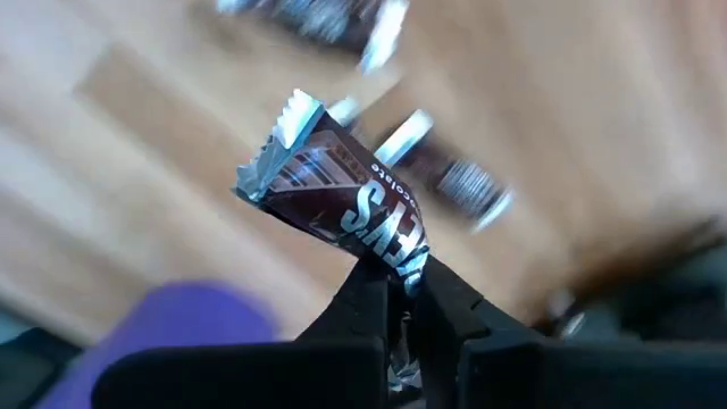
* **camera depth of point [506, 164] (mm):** 205
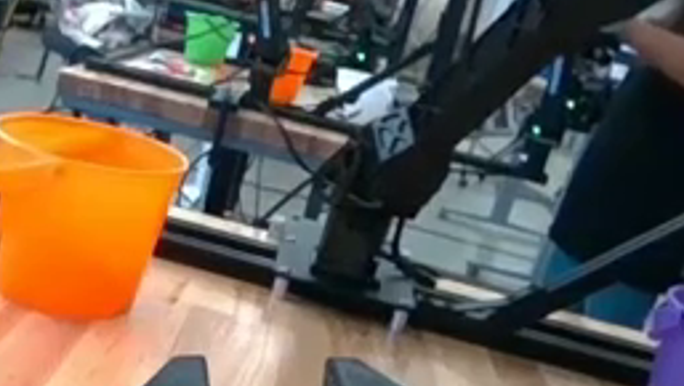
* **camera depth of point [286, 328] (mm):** 712
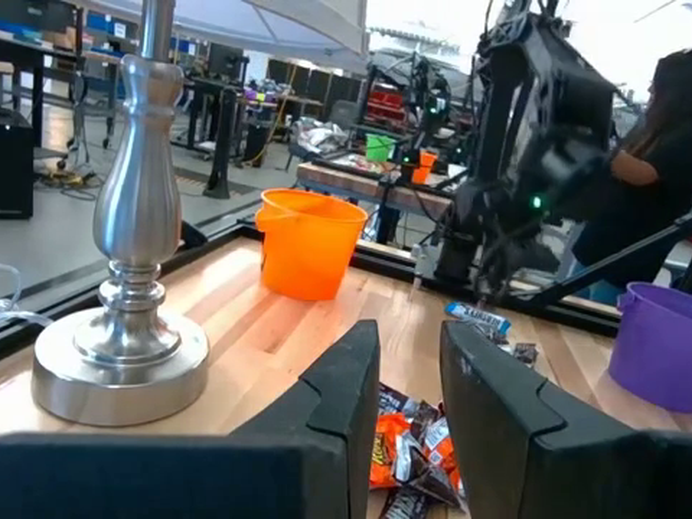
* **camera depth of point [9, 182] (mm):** 3101
